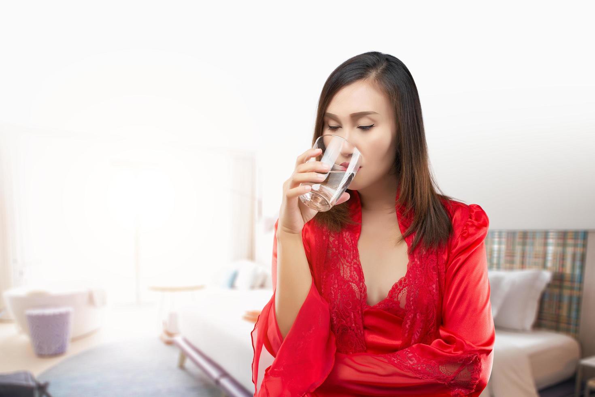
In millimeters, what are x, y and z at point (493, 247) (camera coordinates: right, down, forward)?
(785, 197, 1684)

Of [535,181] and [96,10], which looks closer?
[535,181]

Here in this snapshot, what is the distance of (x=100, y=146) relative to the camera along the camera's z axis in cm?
566

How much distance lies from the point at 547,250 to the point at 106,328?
440 cm

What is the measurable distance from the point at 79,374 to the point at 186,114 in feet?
8.43

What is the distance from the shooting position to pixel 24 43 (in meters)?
2.71

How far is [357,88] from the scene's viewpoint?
0.85 metres

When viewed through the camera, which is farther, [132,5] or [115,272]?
[115,272]

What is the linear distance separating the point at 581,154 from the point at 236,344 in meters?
1.95

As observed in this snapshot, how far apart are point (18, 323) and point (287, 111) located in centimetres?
339

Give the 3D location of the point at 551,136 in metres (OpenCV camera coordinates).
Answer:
(0.75, -0.18, 1.24)

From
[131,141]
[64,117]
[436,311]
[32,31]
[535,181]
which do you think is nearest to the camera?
[436,311]

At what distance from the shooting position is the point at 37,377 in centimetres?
311

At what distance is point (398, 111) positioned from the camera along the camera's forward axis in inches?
34.1

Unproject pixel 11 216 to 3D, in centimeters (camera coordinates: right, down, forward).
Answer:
(-339, 22, 500)

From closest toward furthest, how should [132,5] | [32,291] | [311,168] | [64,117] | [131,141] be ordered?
[311,168], [132,5], [32,291], [64,117], [131,141]

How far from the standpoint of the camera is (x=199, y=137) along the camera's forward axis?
5504 millimetres

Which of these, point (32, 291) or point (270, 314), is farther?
point (32, 291)

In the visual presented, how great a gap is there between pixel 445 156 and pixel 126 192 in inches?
207

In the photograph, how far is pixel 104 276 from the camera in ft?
18.7

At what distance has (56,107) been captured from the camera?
4332 mm

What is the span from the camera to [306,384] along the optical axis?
821 mm

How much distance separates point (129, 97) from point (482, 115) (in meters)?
3.46
